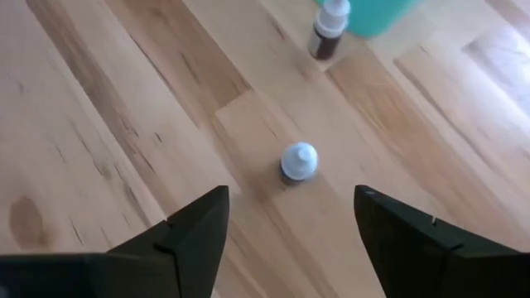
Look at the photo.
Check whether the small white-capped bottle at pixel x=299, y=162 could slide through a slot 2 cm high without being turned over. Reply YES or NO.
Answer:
NO
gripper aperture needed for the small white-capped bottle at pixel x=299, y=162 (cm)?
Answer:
1.8 cm
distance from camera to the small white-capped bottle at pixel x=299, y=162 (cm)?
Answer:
12.3 cm
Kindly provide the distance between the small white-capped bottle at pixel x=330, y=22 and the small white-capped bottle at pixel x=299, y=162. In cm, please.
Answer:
8.3 cm
